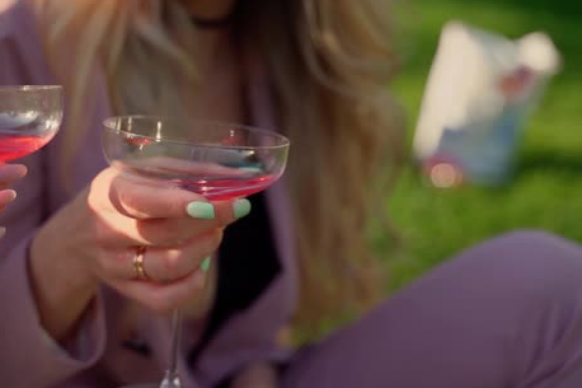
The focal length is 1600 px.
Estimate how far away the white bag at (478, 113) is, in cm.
214.1
